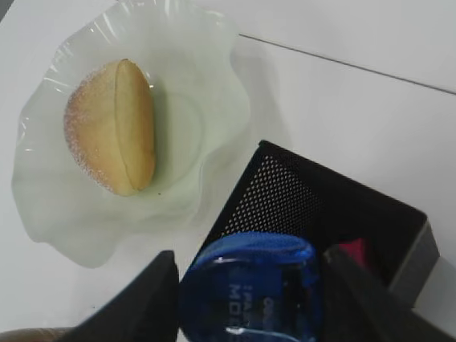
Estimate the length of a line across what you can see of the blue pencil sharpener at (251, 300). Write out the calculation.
True span ≈ 4.0 cm
Opposite edges: (179, 293), (322, 307)
Span in the image = sqrt((322 - 179)^2 + (307 - 293)^2) = 144 px
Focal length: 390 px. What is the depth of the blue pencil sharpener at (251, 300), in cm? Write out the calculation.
Depth = focal length * true span / span in the image = 390 * 4.0 / 144 = 10.8 cm
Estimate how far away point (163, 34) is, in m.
0.344
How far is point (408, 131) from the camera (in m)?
0.251
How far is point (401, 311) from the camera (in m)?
0.082
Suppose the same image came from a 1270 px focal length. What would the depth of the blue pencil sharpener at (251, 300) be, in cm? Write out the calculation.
Depth = focal length * true span / span in the image = 1270 * 4.0 / 144 = 35.3 cm
